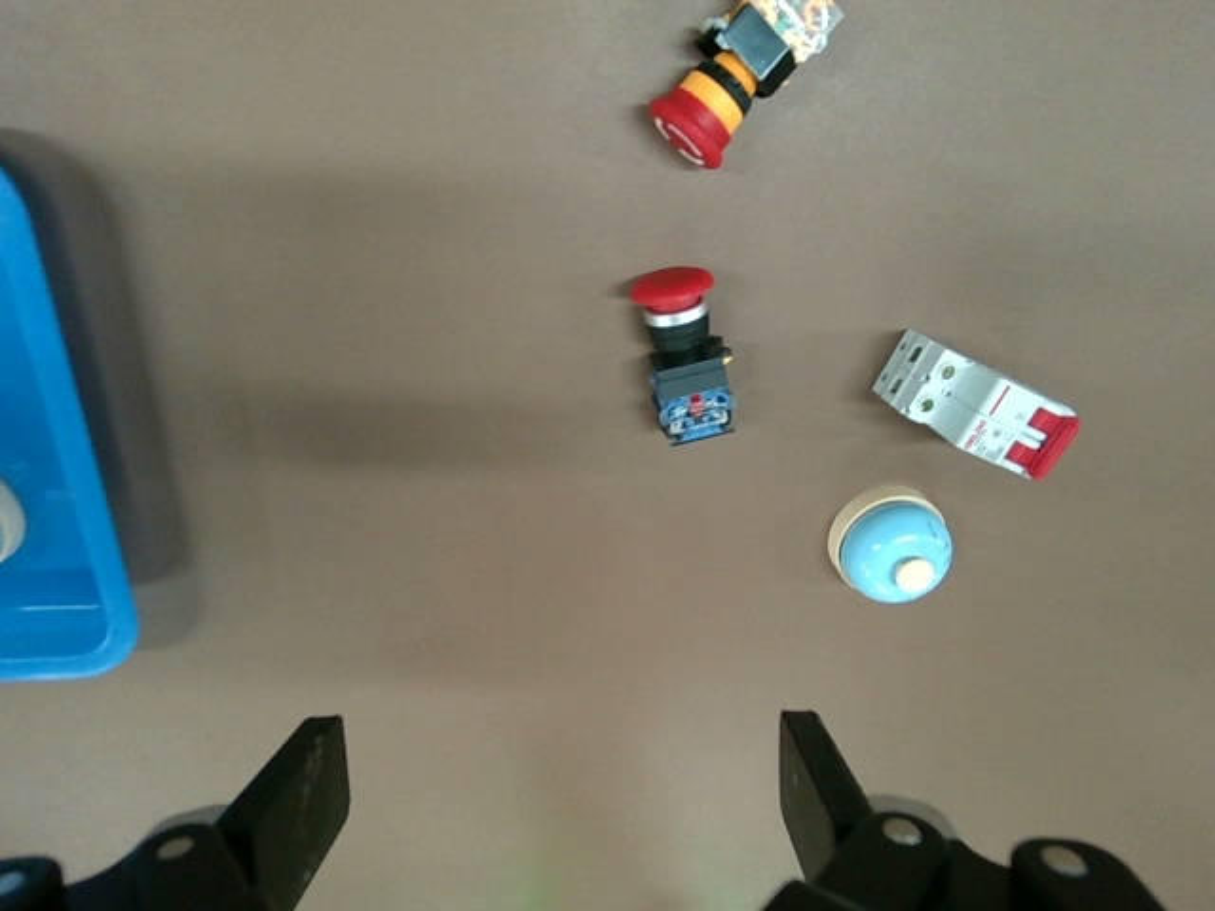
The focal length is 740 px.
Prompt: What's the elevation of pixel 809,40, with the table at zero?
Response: ~2.6 cm

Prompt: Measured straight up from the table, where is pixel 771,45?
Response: ~2.7 cm

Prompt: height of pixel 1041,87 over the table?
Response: ~0.0 cm

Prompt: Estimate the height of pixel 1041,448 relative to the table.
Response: ~6.8 cm

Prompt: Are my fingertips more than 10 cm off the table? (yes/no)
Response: Yes

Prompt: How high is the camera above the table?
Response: ~34.9 cm

